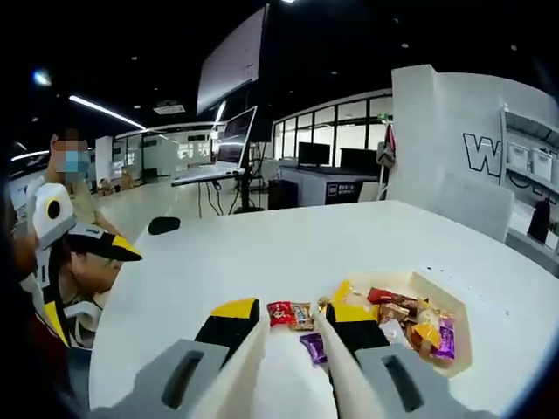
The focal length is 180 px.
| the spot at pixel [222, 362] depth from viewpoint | 4.6 cm. |
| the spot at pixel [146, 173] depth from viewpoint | 428.8 cm. |
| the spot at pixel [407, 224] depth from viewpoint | 56.0 cm. |
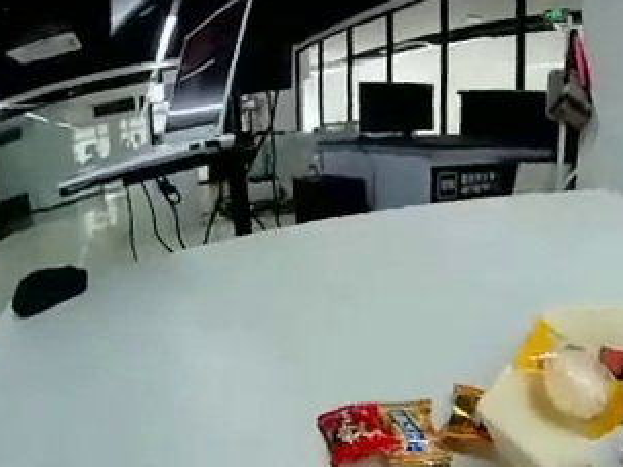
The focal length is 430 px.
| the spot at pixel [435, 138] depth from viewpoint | 274.0 cm. |
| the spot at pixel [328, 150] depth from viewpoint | 285.3 cm. |
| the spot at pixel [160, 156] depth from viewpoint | 58.9 cm. |
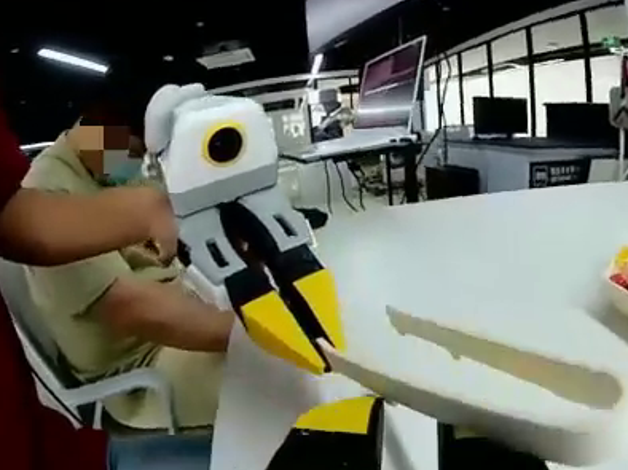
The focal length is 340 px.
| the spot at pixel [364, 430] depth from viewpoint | 8.1 cm. |
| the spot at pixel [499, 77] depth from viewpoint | 389.0 cm. |
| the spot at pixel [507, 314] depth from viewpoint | 24.3 cm. |
